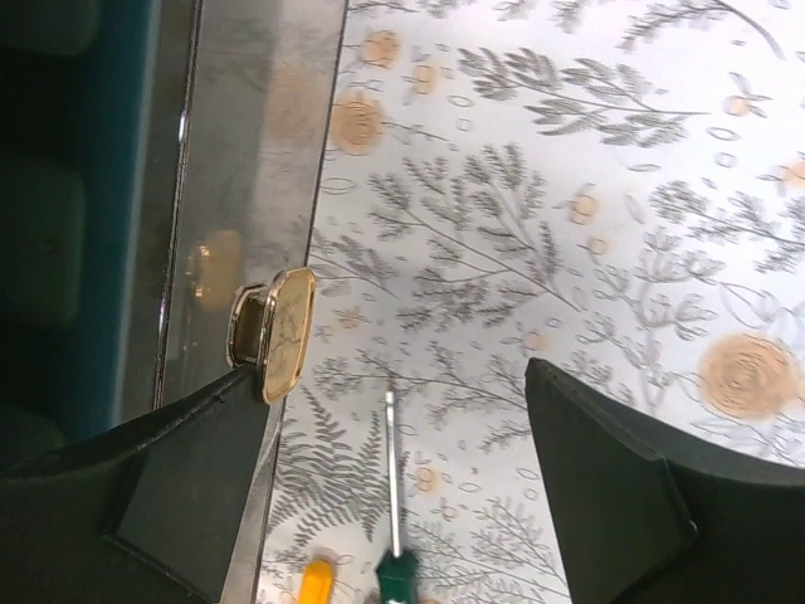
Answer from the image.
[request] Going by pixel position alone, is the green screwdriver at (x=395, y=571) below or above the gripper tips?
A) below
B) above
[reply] A
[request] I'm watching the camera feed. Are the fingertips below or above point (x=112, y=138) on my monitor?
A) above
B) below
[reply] B
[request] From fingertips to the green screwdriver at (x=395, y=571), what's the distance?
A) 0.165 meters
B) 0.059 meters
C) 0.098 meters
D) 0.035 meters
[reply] A
